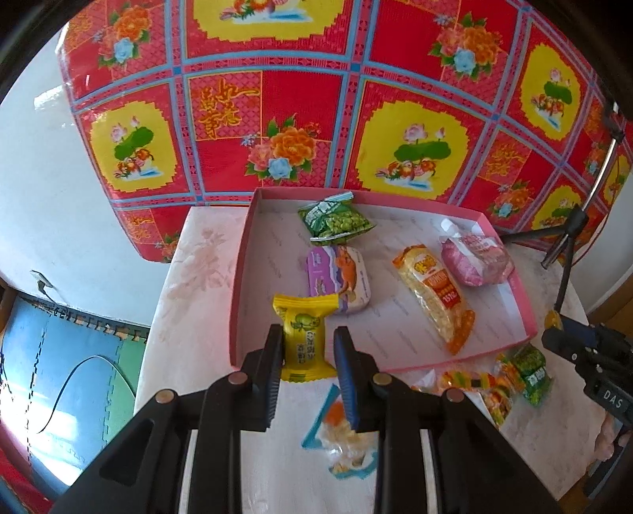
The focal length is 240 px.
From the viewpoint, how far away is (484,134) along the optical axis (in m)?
0.166

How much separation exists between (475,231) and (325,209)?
20.4 cm

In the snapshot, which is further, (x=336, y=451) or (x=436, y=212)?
(x=436, y=212)

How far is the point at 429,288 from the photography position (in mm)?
185

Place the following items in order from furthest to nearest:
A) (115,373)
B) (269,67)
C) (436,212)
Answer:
1. (115,373)
2. (436,212)
3. (269,67)

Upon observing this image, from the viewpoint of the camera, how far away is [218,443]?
0.047 meters

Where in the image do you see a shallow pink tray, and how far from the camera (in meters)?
[241,277], 0.177 meters

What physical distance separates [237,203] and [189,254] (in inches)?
3.30

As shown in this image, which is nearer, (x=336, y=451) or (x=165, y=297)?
(x=336, y=451)

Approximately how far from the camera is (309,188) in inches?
9.06

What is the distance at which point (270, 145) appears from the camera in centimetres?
20.1

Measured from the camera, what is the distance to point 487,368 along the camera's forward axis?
16.4cm

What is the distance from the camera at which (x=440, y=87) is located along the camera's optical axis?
0.141 m

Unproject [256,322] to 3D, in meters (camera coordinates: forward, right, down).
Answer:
(0.177, -0.038, 0.040)

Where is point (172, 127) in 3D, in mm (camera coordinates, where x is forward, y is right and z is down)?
(175, -127, -134)

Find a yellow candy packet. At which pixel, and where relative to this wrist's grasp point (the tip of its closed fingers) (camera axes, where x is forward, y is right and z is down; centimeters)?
(306, 336), offset (-2.0, 0.0, -0.3)

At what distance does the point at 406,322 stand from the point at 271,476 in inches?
6.21

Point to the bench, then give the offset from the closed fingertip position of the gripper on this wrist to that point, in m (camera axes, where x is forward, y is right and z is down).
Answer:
(206,285), offset (0.061, -0.084, -0.022)

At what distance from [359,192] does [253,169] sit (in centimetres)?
10.9

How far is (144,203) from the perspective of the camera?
0.244m
